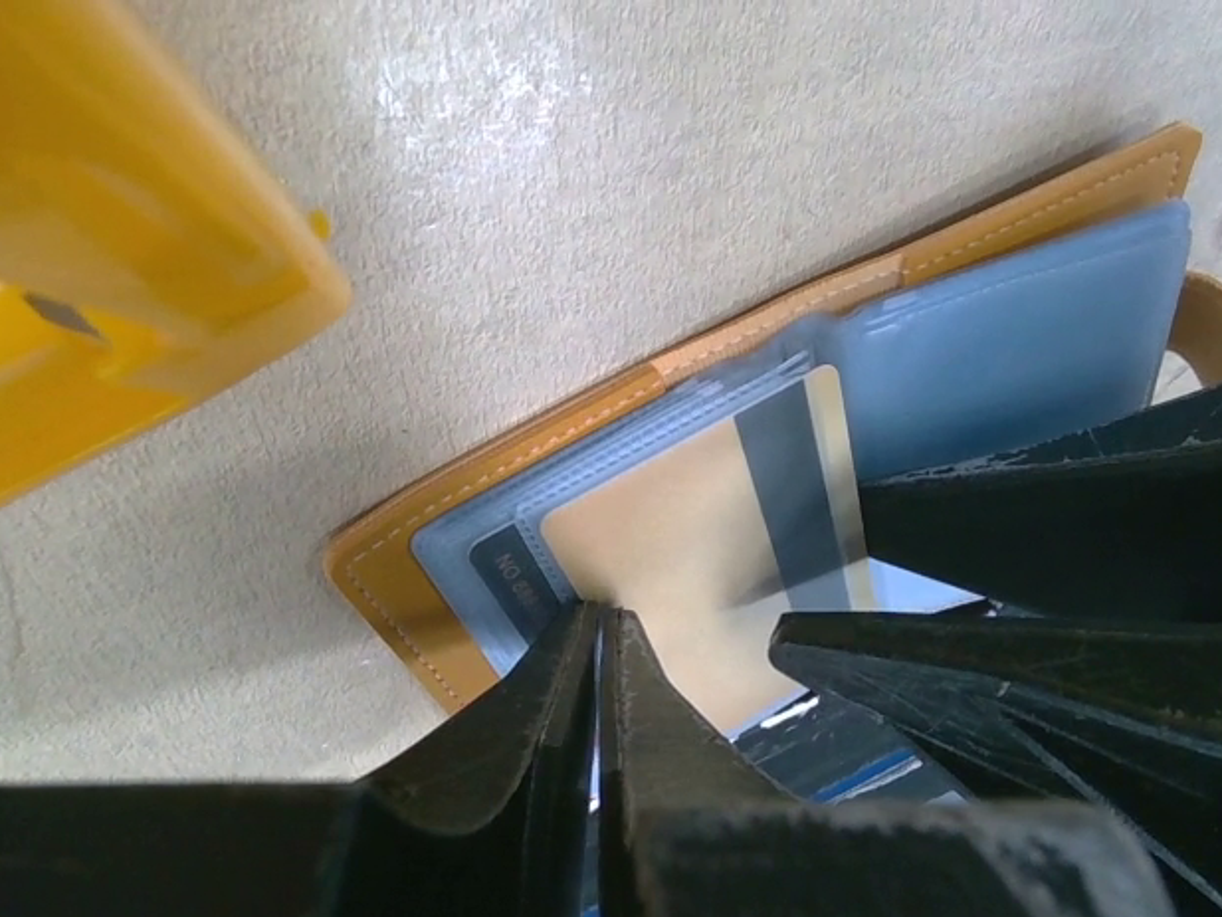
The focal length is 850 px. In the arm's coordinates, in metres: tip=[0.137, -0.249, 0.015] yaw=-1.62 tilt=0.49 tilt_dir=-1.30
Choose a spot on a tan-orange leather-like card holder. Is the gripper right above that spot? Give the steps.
Tan-orange leather-like card holder: at (1129, 179)
Going straight down, the gripper lands at: (572, 578)
Offset right in the image ~ 0.099 m
Offset up in the image ~ 0.064 m
Image right, in the arm's axes = (cos(yaw), sin(yaw)) = (cos(-1.62), sin(-1.62)) = (-0.049, -0.999)
Image up, in the arm's axes = (-sin(yaw), cos(yaw)) = (0.999, -0.049)
Move = offset right * image right + offset up * image up = 0.099 * (-0.049, -0.999) + 0.064 * (0.999, -0.049) = (0.059, -0.102) m
New position = tip + move = (0.137, -0.249) + (0.059, -0.102) = (0.196, -0.351) m
Distance to move = sqrt(0.059**2 + (-0.102)**2) = 0.118 m
Lined up (within 0.02 m)? 0.118 >= 0.02, so no
